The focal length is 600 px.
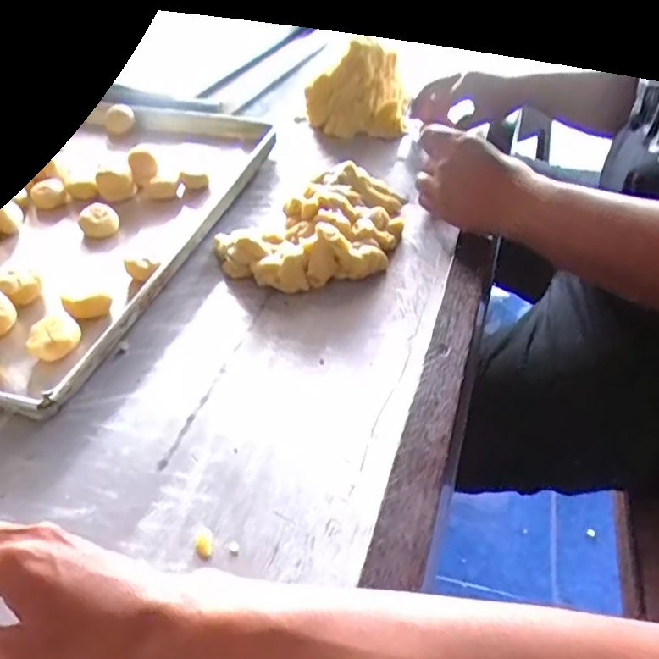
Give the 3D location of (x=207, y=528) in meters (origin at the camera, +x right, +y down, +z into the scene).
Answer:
(-0.076, 0.124, 0.375)

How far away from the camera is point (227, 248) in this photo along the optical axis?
57.6cm

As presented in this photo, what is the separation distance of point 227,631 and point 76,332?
29.2cm

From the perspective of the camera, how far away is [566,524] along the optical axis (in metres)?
1.09

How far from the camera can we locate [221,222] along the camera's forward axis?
2.102ft

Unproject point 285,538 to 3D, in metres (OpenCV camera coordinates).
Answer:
(-0.027, 0.128, 0.370)

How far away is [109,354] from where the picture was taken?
0.49m

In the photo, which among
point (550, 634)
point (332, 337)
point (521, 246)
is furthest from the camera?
point (521, 246)

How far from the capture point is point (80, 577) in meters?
0.29

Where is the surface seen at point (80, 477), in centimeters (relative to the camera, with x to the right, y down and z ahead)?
(-16.7, 9.9, 40.3)

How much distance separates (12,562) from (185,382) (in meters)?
0.21

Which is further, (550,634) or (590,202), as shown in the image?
(590,202)

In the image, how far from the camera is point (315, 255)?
0.55 metres

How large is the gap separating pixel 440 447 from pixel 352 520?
3.04 inches

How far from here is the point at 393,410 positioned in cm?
44.1

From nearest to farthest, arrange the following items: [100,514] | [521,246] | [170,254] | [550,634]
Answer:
[550,634] < [100,514] < [170,254] < [521,246]

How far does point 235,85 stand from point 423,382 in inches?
30.86

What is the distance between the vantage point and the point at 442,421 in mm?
424

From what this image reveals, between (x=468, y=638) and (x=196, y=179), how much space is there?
560 millimetres

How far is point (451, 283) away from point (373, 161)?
0.28 metres

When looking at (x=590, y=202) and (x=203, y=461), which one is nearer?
(x=203, y=461)

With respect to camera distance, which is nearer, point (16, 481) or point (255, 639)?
point (255, 639)

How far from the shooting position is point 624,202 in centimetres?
49.1
